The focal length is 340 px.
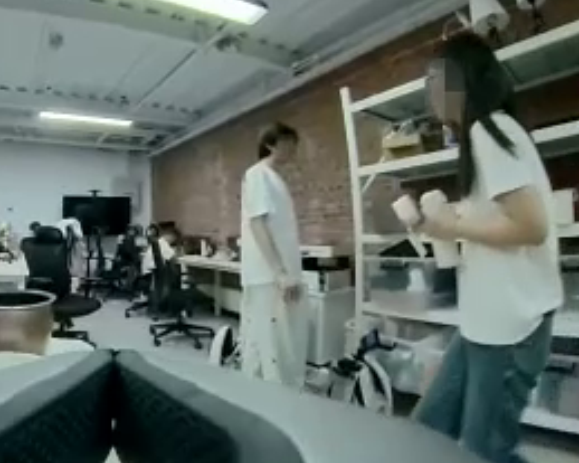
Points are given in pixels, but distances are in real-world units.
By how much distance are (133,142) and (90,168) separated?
819 millimetres

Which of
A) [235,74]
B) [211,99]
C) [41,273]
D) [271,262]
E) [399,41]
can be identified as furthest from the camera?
[211,99]

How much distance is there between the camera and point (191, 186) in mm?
4726

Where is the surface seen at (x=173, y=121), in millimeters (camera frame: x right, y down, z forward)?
(-1525, -1535, 4383)

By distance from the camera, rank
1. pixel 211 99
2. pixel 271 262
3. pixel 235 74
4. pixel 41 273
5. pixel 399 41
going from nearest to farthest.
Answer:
pixel 271 262
pixel 41 273
pixel 399 41
pixel 235 74
pixel 211 99

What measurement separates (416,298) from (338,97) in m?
1.886

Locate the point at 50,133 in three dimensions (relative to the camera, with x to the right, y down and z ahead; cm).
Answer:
(-332.8, -142.9, 385.9)

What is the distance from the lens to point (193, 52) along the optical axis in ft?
9.713

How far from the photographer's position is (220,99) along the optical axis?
4265 millimetres

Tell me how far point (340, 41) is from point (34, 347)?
330.4 cm

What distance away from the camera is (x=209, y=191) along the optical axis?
444.9cm

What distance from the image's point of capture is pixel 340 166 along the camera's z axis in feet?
10.389

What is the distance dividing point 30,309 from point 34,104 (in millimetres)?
3827

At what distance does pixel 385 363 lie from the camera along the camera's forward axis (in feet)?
6.942

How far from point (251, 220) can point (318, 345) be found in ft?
4.605

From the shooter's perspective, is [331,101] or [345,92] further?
[331,101]

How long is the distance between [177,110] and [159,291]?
2743 millimetres

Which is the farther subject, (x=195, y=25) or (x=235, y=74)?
(x=235, y=74)

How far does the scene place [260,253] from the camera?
1709 mm

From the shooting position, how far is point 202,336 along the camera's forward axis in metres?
3.233

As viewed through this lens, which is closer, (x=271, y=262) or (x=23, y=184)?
(x=271, y=262)

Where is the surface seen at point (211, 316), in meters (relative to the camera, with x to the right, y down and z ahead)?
(-0.853, 1.006, 3.927)

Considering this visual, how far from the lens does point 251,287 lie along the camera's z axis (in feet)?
5.698
